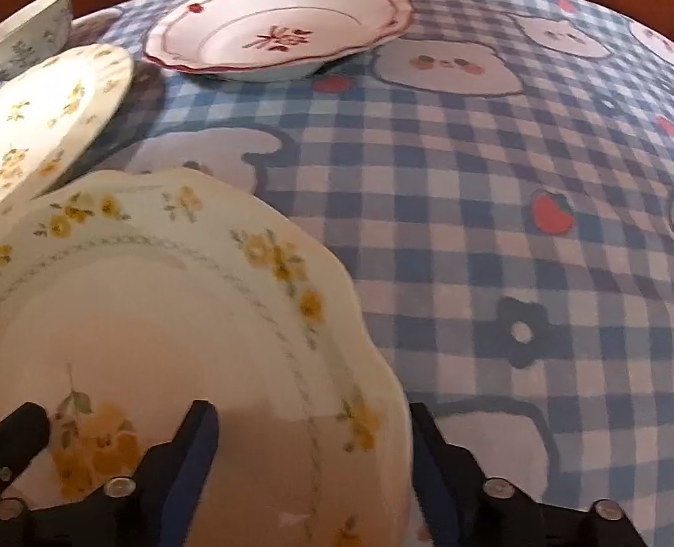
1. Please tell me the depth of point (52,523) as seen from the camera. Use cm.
approximately 5.3 cm
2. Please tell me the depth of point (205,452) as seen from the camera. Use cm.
approximately 9.4 cm
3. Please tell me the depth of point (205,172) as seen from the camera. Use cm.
approximately 18.2 cm
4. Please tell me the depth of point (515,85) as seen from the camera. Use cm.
approximately 22.1 cm
